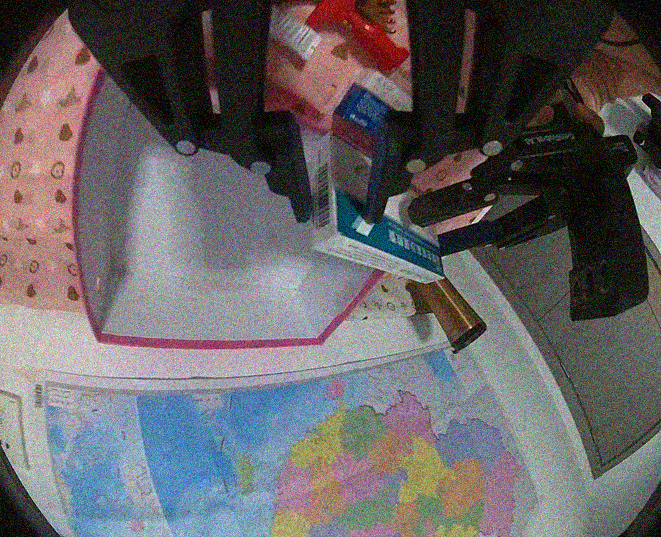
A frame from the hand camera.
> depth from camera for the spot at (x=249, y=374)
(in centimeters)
29.7 centimeters
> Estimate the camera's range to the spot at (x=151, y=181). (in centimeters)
18.5 centimeters
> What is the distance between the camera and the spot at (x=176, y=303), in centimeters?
25.4 centimeters
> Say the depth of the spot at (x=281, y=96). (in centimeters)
18.8 centimeters
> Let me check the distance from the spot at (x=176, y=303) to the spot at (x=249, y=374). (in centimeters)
12.8 centimeters
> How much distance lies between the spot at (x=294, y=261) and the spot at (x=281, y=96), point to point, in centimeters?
22.7 centimeters
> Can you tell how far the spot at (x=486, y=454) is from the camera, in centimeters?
40.0 centimeters
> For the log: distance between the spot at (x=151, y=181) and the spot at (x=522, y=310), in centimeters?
155.5 centimeters
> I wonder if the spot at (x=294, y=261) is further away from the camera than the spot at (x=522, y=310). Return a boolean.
False
